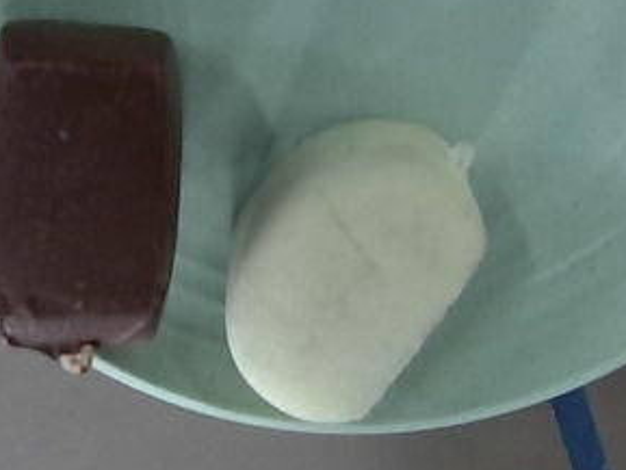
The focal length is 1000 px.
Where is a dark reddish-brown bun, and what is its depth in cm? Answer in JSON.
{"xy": [79, 187], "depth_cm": 18.2}
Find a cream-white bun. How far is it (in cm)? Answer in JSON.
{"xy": [354, 269], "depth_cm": 19.8}
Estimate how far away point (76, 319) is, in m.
0.188
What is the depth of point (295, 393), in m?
0.211
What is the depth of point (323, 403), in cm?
21.3
